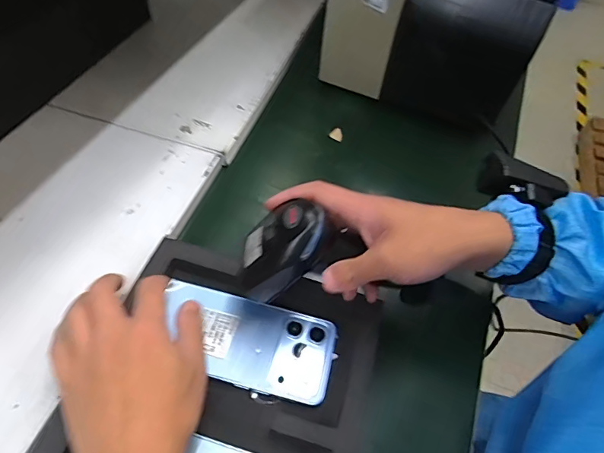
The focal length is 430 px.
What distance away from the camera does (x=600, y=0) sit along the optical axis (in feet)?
4.827

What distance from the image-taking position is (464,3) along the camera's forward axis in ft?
1.596

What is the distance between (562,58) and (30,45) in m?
1.811

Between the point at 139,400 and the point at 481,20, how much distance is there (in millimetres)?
515

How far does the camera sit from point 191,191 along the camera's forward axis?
0.477 metres

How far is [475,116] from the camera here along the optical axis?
22.01 inches

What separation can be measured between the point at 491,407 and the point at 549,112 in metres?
1.578

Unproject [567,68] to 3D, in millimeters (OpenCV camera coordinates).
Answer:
(1037, -618, 1669)

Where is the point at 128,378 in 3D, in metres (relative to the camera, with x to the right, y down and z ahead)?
(-0.111, 0.097, 0.272)

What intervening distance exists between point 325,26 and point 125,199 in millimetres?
346

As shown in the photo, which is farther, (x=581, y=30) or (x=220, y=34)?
(x=581, y=30)

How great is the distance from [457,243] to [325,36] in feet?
1.281

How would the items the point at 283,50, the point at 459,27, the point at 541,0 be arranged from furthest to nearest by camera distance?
1. the point at 283,50
2. the point at 459,27
3. the point at 541,0

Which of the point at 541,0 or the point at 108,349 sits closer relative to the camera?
the point at 108,349

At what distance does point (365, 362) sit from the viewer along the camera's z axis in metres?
0.404

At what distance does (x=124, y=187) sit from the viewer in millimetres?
467

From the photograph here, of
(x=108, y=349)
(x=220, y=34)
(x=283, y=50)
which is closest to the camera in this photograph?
(x=108, y=349)

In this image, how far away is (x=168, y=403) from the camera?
272mm

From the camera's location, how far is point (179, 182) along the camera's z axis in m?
0.481

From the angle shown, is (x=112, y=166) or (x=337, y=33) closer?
(x=112, y=166)

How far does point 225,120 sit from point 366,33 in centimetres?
21.0

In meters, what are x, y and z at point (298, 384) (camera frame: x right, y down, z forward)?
(-0.003, 0.132, 0.356)

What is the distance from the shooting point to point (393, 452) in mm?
358
